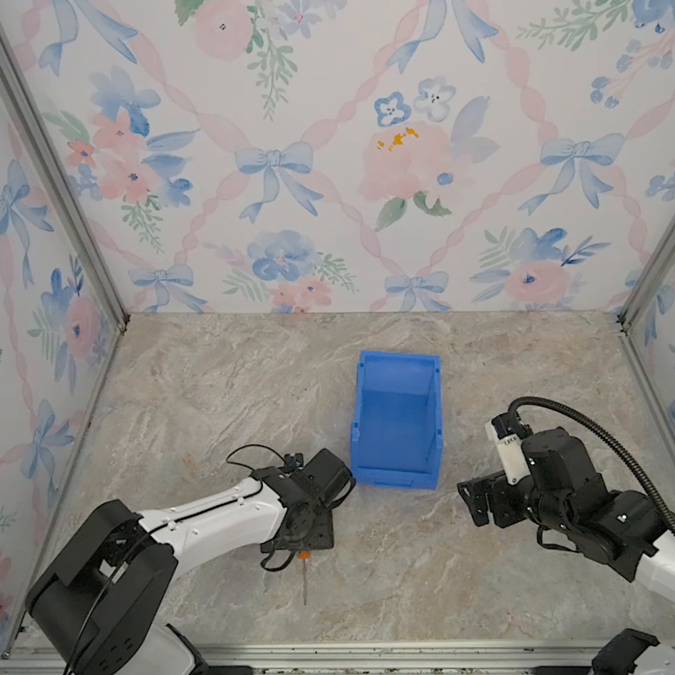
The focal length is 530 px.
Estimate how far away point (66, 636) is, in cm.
44.0
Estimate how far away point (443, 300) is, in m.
1.23
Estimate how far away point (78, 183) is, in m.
1.00
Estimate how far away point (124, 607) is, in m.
0.43
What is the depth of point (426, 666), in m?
0.79
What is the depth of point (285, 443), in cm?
102.1
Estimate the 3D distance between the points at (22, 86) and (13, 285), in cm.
31.6
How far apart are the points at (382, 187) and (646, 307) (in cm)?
65.9
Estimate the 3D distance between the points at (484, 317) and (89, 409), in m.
0.89
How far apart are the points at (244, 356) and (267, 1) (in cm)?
64.0
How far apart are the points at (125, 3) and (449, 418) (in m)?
0.87
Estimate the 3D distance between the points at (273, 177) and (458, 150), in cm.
34.3
